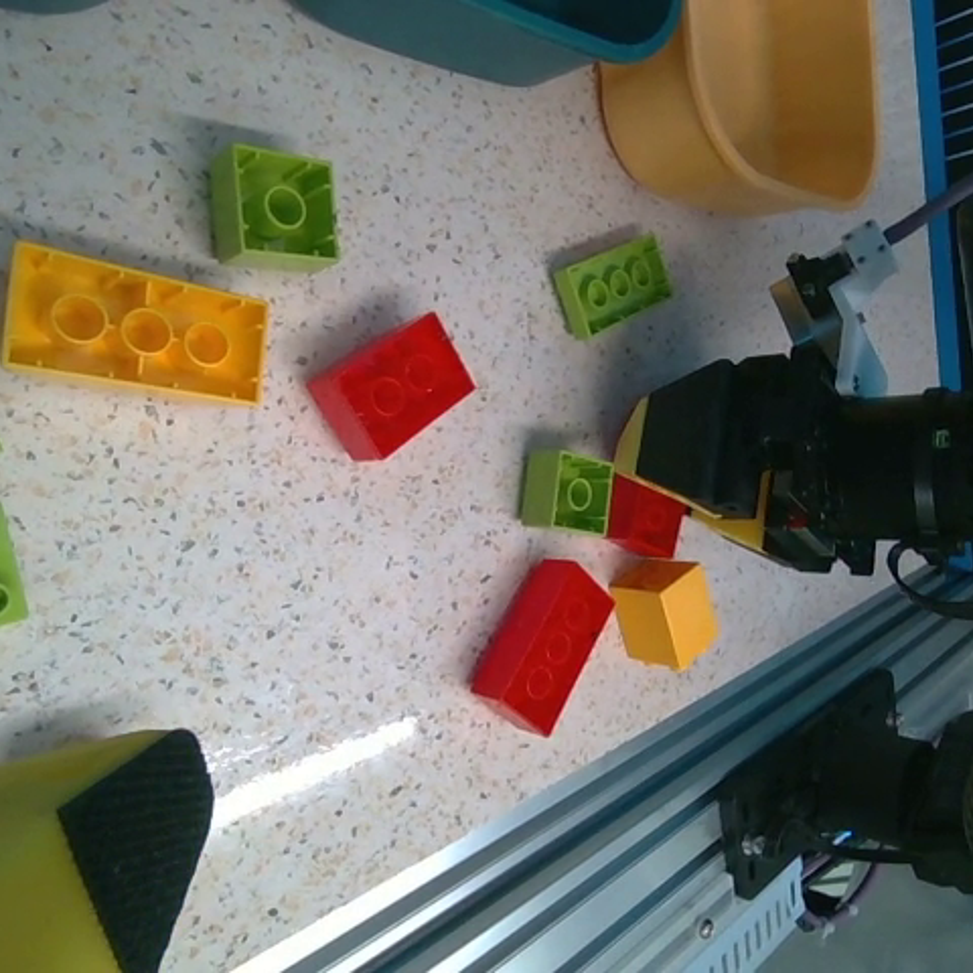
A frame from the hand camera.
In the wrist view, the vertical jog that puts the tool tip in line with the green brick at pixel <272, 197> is 1.7 inches up.
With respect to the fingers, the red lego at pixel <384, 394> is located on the left.
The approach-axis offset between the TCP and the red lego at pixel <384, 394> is 7.0 inches.
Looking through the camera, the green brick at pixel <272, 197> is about 9.5 inches away.
